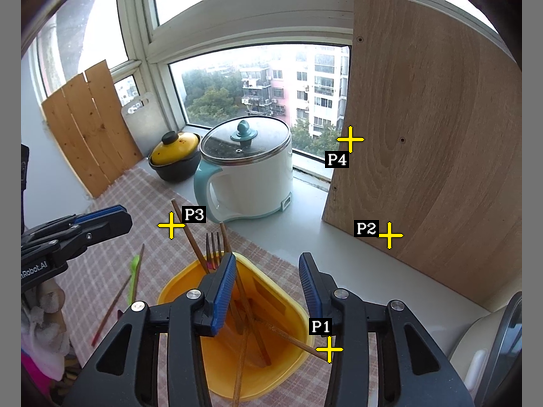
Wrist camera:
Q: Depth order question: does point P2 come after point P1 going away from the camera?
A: Yes
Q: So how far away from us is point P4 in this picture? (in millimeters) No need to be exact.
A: About 252 millimeters
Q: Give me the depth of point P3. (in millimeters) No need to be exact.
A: About 401 millimeters
